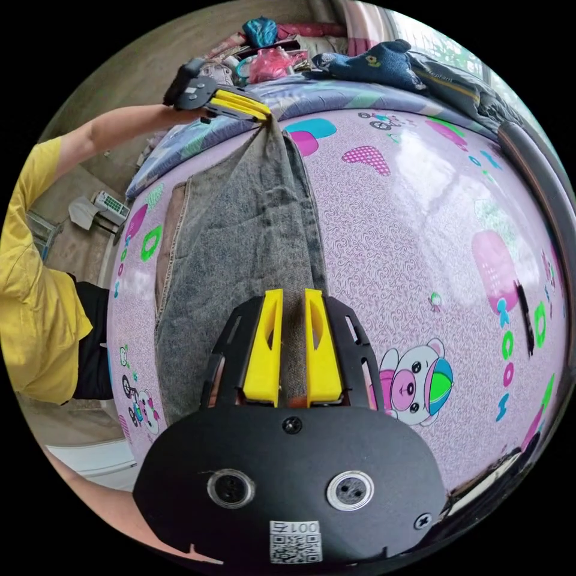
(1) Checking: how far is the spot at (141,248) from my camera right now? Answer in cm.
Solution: It's 31.2 centimetres away.
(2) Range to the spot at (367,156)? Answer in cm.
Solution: Depth: 20.8 centimetres.
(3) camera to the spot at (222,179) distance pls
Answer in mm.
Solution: Its depth is about 261 millimetres.
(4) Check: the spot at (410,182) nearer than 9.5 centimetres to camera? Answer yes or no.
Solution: no
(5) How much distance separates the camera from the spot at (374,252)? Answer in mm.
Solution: Roughly 171 millimetres.
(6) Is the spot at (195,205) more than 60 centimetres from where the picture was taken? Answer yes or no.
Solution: no
